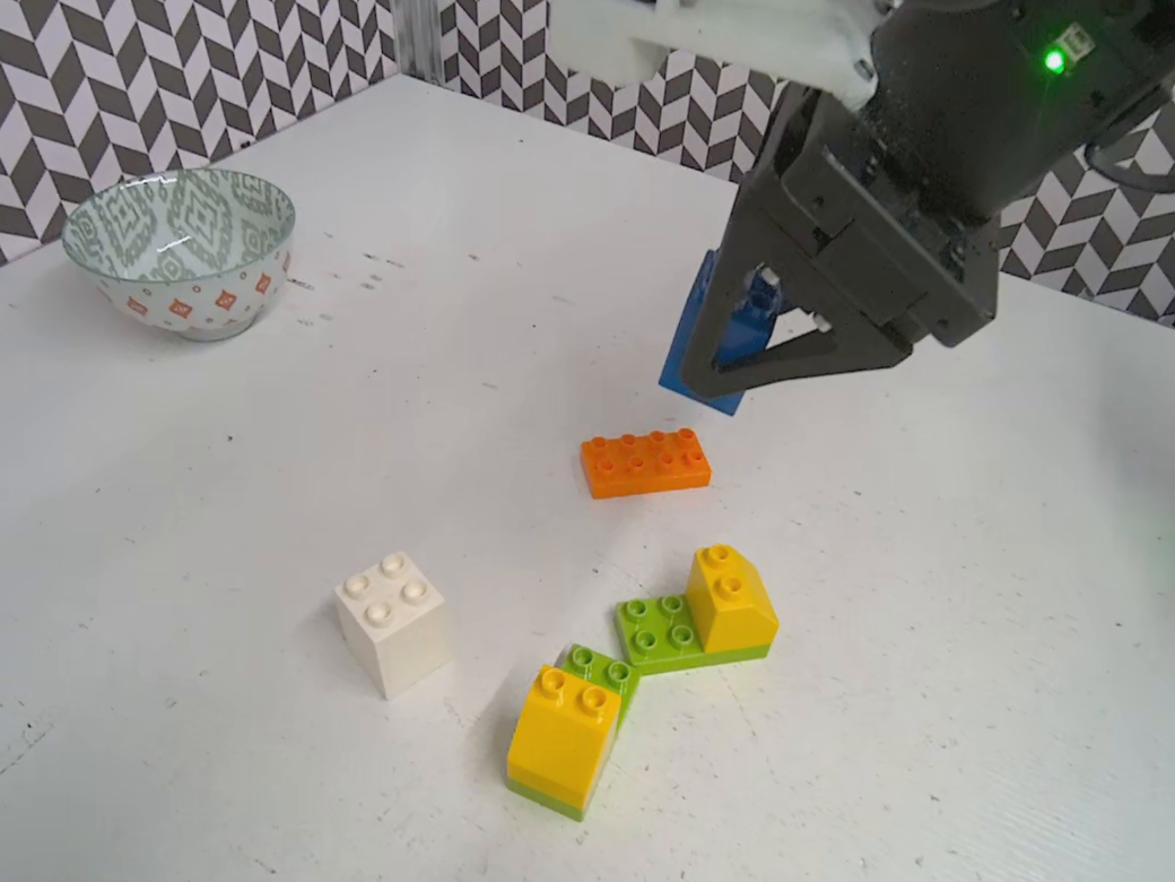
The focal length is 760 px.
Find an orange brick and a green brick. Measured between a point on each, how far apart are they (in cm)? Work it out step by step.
Orange brick: pixel (647, 460), depth ≈ 38.4 cm
Green brick: pixel (600, 666), depth ≈ 30.0 cm
Difference across the image ≈ 8.8 cm
Depth difference = 38.4 - 30.0 = 8.4 cm
Total distance = sqrt(difference across the image^2 + depth difference^2) = sqrt(8.8^2 + 8.4^2) = 12.2 cm
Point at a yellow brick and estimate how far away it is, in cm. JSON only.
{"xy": [563, 738], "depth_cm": 26.5}
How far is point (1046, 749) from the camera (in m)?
0.31
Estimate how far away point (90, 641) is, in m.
0.31
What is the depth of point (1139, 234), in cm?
55.9
